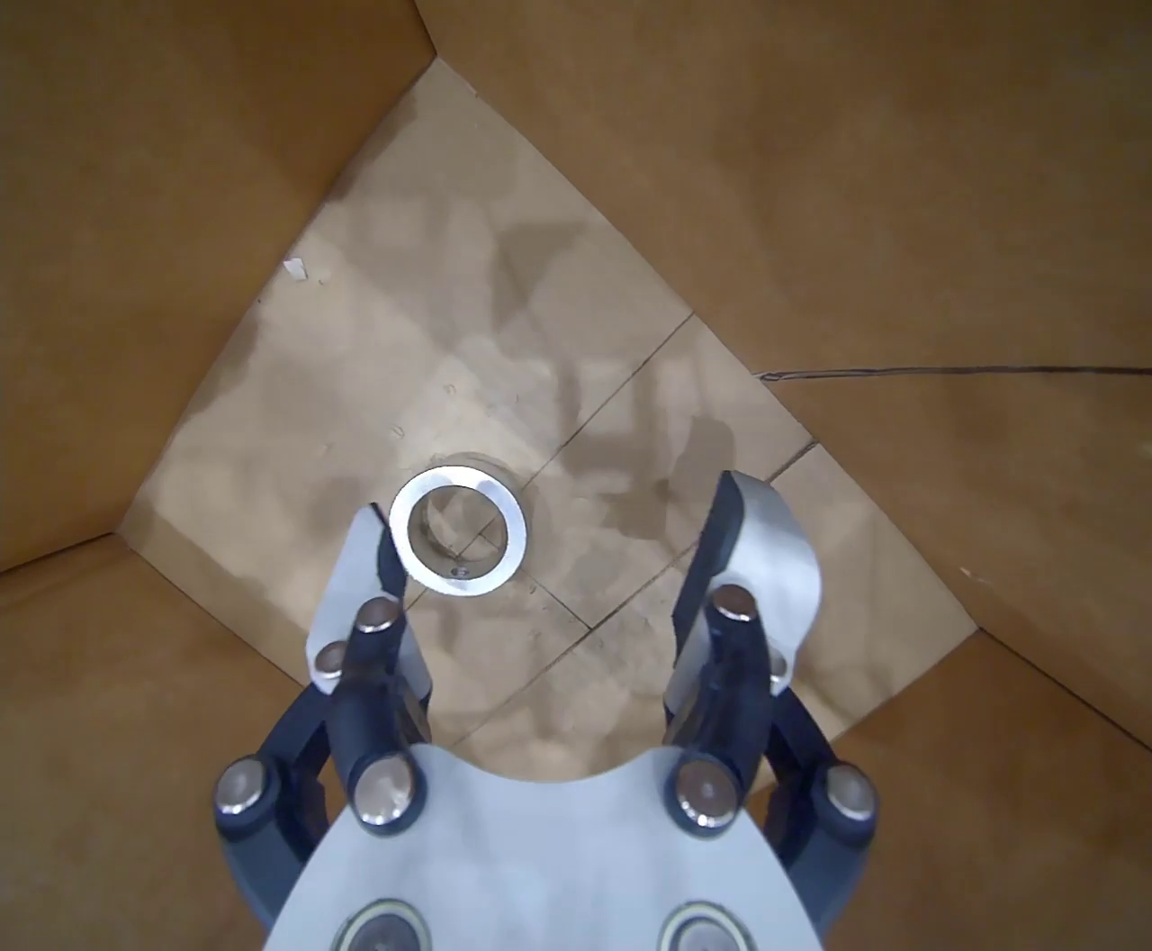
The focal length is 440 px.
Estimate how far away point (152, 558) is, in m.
0.184
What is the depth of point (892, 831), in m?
0.149
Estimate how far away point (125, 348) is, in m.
0.127
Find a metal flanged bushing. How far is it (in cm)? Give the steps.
Pixel: (429, 563)
Opposite edges: (441, 465), (478, 594)
Size in pixels = √((478 - 441)² + (594 - 465)²) = 134 px
Real size ≈ 5.1 cm
Distance = focal length · real size / size in pixels = 440 · 5.1 / 134 = 16.7 cm
